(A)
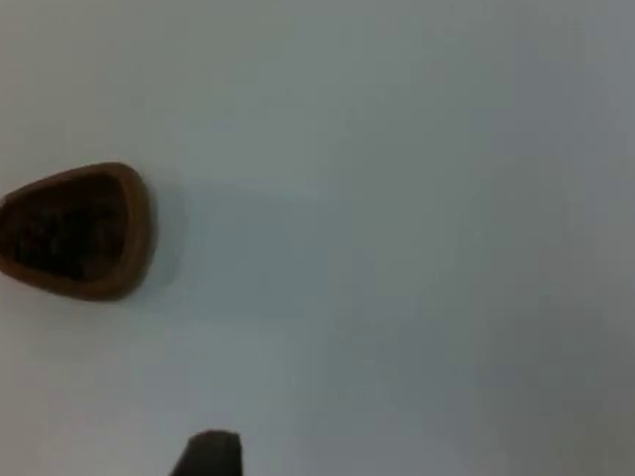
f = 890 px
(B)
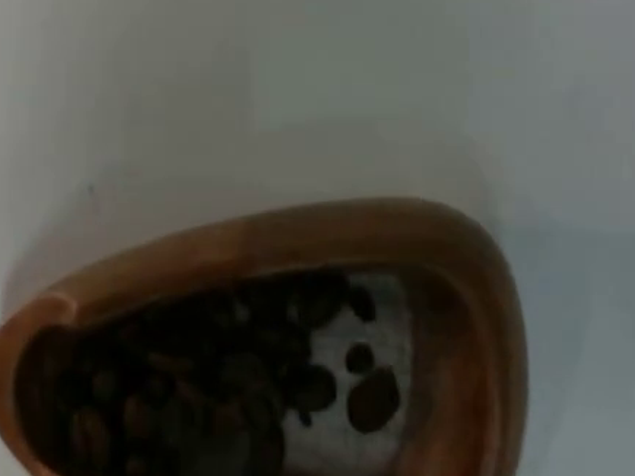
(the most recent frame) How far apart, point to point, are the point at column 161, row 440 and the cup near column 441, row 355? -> Roughly 53 millimeters.
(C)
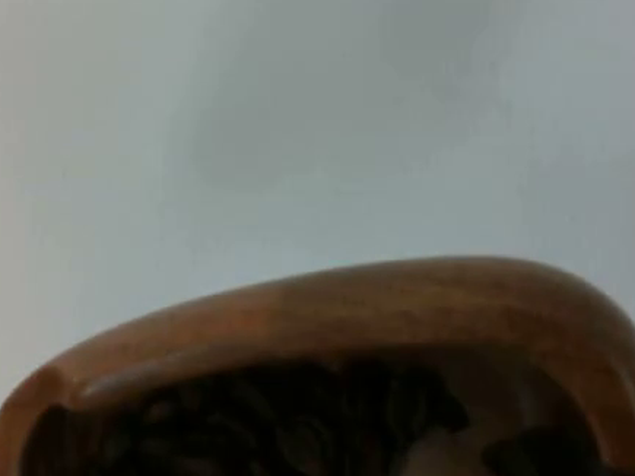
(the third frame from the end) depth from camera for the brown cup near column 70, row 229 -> Approximately 471 millimeters.
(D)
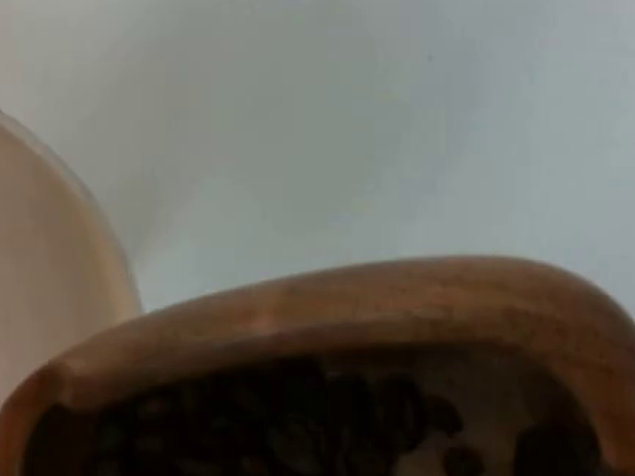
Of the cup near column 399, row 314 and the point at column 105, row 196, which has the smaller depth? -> Pretty sure it's the cup near column 399, row 314.
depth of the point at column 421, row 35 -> It's 362 millimeters away.
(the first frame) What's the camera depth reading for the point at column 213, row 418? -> The point at column 213, row 418 sits about 433 millimeters away.
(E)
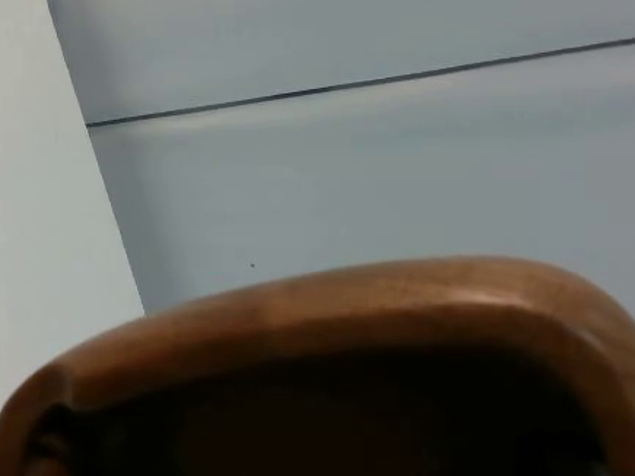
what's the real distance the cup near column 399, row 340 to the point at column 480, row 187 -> Close to 401 millimeters.
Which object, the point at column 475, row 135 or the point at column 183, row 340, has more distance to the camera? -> That's the point at column 475, row 135.
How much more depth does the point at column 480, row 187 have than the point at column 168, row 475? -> It's 366 millimeters deeper.
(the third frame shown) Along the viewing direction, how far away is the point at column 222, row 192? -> Maybe 329 millimeters.
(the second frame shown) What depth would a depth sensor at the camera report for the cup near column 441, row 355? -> Depth: 159 millimeters.
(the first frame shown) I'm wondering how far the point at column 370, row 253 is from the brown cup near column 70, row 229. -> Estimated: 160 millimeters.
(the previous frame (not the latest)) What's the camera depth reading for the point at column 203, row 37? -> Approximately 346 millimeters.
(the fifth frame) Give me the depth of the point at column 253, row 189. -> Roughly 566 millimeters.
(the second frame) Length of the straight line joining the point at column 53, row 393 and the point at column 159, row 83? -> Looks like 60 millimeters.
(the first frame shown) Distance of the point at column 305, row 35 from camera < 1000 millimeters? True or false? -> true
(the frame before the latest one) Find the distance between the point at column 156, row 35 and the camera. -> Around 342 millimeters.
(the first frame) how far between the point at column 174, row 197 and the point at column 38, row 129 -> roughly 95 millimeters
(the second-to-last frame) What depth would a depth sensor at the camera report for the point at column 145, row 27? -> 341 millimeters or so.
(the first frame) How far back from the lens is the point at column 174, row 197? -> Looks like 479 millimeters.
